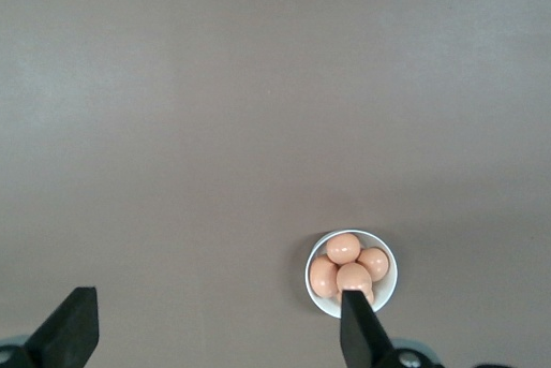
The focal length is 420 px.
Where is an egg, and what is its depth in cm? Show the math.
Pixel: (344, 247)
Opposite edges: (326, 253), (359, 244)
Span in the image = √((359 - 326)² + (253 - 244)²) = 34 px
True span ≈ 4.4 cm
Depth = focal length · true span / span in the image = 420 · 4.4 / 34 = 54.4 cm
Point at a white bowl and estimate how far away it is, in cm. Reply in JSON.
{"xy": [384, 288], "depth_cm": 53.4}
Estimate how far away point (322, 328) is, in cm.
58.1
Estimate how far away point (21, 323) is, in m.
0.585
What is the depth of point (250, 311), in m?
0.580
